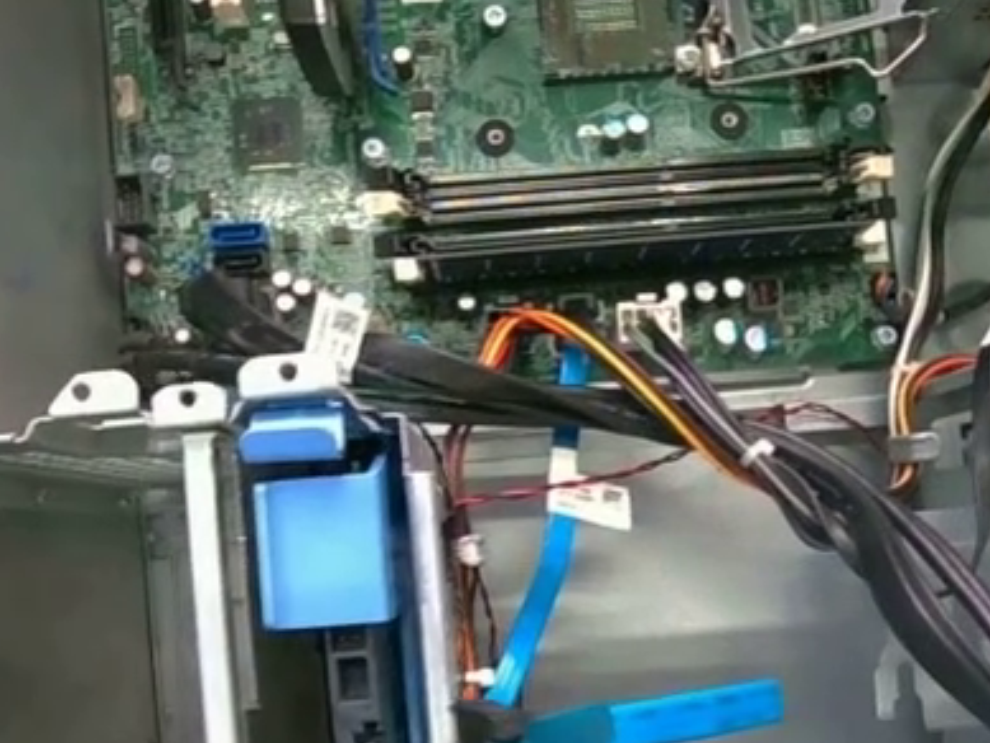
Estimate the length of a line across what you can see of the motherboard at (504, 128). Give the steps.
Real size ~ 24.3 cm
Opposite edges: (115, 128), (884, 128)
Size in the image = 884 - 115 = 769 px
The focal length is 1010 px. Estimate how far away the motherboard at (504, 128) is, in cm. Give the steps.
Distance = focal length * real size / size in the image = 1010 * 24.3 / 769 = 31.9 cm
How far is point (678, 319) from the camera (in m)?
0.30
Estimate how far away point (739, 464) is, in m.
0.26
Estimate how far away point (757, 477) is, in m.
0.26
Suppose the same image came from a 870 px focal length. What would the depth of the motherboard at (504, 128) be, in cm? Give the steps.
Distance = focal length * real size / size in the image = 870 * 24.3 / 769 = 27.5 cm
